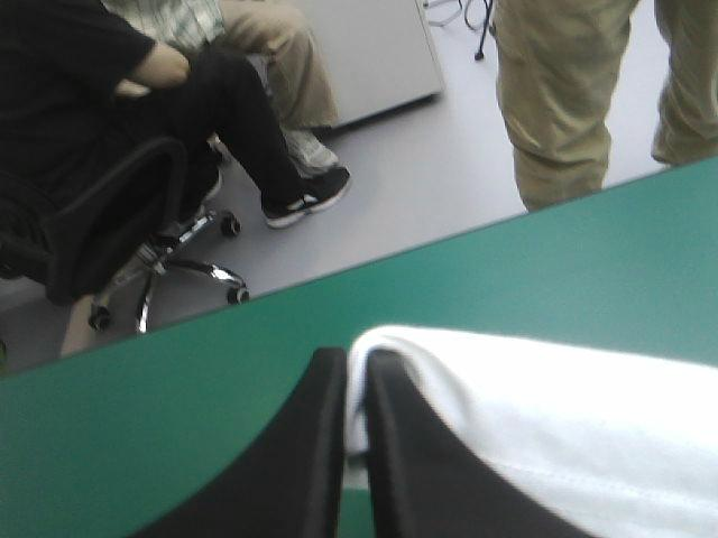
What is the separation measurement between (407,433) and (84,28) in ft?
3.93

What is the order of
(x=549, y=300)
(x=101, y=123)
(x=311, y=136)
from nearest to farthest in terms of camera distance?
(x=549, y=300) → (x=101, y=123) → (x=311, y=136)

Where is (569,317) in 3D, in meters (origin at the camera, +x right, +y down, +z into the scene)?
(0.119, 0.042, 0.310)

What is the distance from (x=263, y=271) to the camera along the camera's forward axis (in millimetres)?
1609

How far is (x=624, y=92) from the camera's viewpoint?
4.850ft

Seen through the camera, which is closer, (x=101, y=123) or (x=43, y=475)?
(x=43, y=475)

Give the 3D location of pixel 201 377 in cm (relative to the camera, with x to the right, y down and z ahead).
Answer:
(-10.4, 9.2, 37.8)

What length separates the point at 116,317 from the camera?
1.76 m

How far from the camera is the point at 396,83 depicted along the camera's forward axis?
1.86 m

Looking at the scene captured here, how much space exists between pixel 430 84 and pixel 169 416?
1.69 metres

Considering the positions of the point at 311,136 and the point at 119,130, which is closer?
the point at 119,130

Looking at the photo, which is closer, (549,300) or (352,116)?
(549,300)

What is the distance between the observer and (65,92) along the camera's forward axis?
1.16 metres

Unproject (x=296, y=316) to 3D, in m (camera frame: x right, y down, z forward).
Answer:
(-0.040, 0.052, 0.383)

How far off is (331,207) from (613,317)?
140.8cm

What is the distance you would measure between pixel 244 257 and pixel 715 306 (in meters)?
1.49

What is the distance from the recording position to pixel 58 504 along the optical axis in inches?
13.80

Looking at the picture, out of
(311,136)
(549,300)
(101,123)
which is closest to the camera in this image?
(549,300)

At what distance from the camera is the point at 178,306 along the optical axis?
64.87 inches

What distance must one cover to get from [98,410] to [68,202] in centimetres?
99.1

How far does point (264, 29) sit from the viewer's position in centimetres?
156.7

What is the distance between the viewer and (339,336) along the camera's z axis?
1.176 feet

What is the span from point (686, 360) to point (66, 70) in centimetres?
117.9
